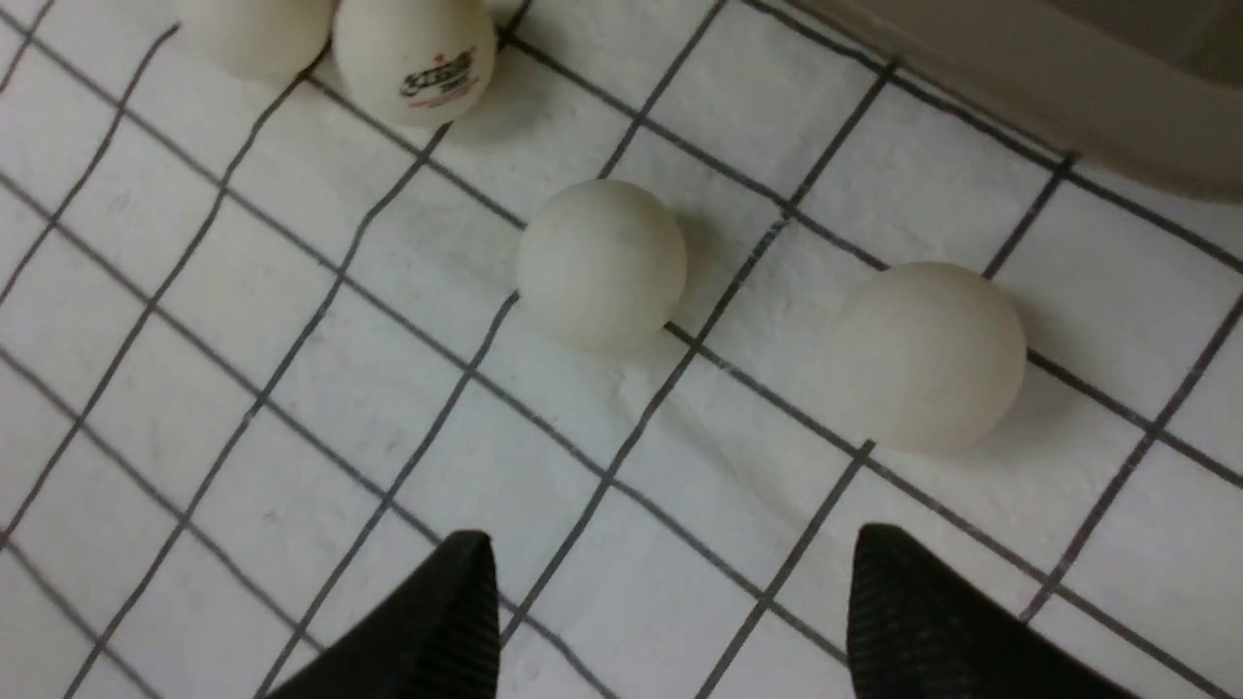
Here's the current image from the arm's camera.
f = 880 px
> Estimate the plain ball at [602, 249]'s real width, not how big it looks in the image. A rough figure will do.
4 centimetres
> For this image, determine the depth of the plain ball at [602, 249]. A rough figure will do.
19 centimetres
